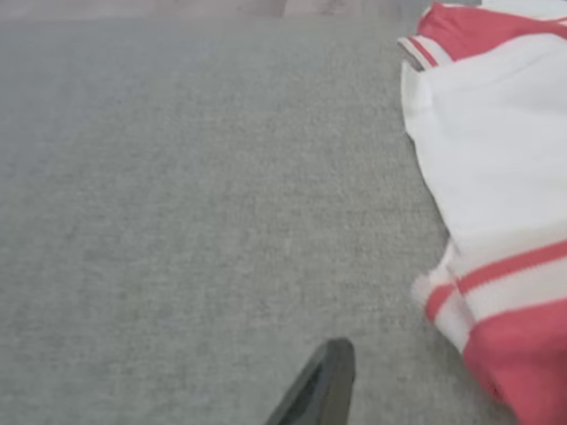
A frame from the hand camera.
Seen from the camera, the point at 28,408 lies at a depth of 12.3 cm.
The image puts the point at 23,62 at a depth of 27.5 cm.
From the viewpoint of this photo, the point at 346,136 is 19.1 cm away.
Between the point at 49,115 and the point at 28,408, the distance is 13.0 cm.
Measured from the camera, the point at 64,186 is 18.6 cm away.
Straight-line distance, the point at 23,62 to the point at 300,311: 19.6 cm.
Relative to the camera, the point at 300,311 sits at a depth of 13.1 cm.
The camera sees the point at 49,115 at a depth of 22.8 cm.
